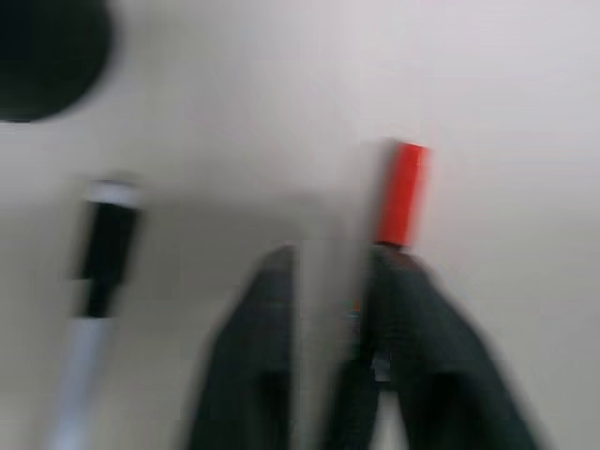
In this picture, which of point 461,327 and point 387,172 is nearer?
point 461,327

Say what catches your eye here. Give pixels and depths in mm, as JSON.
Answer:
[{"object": "white barrel", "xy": [78, 375], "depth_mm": 110}]

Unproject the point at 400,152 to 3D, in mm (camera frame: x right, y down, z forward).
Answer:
(33, -24, 123)

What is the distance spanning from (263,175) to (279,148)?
0.011 metres

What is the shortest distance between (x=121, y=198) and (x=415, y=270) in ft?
0.300

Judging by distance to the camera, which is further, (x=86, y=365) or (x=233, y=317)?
(x=86, y=365)

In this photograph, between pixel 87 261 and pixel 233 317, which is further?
pixel 87 261

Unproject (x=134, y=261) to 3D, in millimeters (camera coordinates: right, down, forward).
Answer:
(-52, 11, 116)

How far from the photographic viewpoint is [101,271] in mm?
115

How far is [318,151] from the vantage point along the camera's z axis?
4.90 inches

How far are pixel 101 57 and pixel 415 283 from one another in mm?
119

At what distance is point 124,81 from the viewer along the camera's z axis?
0.412 ft

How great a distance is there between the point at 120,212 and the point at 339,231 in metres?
0.069

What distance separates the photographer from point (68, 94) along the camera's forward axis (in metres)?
0.121

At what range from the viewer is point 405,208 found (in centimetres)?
11.8

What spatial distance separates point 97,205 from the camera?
4.57 inches

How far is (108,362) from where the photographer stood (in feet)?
0.362

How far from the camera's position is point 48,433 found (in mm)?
108
